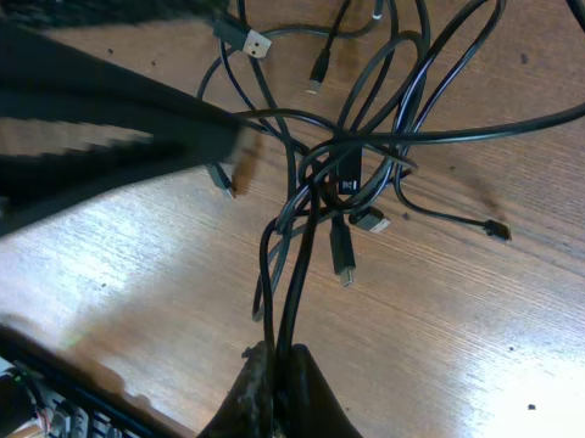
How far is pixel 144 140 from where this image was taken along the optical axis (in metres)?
0.094

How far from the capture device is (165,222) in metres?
0.359

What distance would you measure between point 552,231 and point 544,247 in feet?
0.037

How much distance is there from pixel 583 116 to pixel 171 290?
1.129 feet

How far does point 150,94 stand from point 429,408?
0.317m

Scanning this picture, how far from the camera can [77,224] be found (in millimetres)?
402

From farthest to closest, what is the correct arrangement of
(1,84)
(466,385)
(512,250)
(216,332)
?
(216,332), (466,385), (512,250), (1,84)

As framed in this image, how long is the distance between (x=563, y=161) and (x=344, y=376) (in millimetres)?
226

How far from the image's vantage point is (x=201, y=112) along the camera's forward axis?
0.094m

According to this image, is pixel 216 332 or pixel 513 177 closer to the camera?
pixel 513 177

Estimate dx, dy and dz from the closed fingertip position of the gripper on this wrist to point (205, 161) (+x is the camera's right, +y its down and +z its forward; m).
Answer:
(-0.021, -0.050, 0.009)

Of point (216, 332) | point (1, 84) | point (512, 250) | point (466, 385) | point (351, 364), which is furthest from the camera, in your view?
point (216, 332)

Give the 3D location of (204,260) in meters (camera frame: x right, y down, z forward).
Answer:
(-0.079, 0.038, 0.354)

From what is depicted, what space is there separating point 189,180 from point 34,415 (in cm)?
35.3

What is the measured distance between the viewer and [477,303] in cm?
27.8

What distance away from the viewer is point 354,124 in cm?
27.6

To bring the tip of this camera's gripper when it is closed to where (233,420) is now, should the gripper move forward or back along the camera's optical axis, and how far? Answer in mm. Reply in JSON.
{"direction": "back", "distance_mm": 36}

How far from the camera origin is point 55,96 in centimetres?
7.1

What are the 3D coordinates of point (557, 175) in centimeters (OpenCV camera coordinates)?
(16.2, -2.6, 24.2)

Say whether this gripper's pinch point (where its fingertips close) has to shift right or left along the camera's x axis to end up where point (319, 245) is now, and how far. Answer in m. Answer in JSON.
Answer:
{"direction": "right", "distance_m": 0.023}

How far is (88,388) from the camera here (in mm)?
460

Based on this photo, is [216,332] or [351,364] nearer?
[351,364]

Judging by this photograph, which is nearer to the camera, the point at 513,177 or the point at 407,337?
the point at 513,177

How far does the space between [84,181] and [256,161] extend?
0.709 feet

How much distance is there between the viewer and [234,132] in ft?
0.328

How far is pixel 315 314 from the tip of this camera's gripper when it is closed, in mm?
237

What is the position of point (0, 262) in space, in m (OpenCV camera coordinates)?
(-0.349, 0.052, 0.464)
